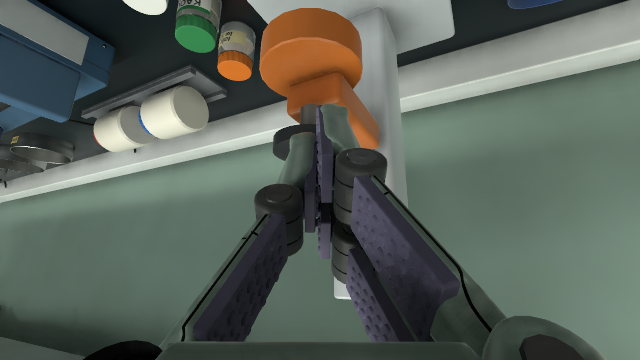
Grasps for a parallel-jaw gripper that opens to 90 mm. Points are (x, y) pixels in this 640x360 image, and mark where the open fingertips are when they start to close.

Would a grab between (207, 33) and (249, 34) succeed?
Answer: No

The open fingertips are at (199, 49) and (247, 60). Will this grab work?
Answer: No

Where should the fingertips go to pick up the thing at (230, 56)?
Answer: [[212, 50], [259, 60]]

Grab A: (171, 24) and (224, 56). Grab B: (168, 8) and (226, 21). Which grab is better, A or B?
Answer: B

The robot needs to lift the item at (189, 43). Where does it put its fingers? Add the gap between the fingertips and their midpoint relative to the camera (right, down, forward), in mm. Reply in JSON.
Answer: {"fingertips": [[168, 13], [225, 31]], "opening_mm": 78, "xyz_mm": [-177, -228, 446]}

